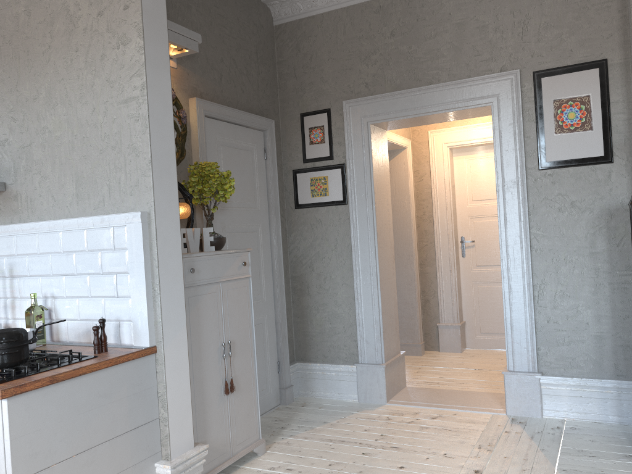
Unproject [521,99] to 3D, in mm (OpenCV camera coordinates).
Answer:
(1249, -949, 3760)

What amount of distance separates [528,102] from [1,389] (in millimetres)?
3428

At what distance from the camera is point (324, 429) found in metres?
3.78

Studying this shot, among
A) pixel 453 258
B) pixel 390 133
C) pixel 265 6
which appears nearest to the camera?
pixel 265 6

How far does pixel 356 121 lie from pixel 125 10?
2009mm

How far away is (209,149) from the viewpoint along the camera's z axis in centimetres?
375

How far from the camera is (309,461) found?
3.26 m

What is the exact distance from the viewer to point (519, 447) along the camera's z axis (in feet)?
10.8

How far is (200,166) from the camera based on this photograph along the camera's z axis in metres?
3.32

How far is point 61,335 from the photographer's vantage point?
293 cm

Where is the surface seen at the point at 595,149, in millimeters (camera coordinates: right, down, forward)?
(1680, -572, 3583)

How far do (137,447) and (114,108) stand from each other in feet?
5.44

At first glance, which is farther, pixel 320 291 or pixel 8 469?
pixel 320 291

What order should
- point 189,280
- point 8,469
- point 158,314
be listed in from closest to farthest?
point 8,469, point 158,314, point 189,280

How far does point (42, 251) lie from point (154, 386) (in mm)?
1011

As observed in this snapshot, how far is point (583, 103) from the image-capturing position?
361cm

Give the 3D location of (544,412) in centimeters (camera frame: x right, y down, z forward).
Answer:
(141, 121, 376)

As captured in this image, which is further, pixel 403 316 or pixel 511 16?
pixel 403 316

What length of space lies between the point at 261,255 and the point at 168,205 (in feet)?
5.08

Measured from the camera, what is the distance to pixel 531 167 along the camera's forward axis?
3.77 meters

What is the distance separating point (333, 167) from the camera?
4425mm

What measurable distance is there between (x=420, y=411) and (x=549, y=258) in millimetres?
1448

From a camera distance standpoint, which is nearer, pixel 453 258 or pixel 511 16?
pixel 511 16
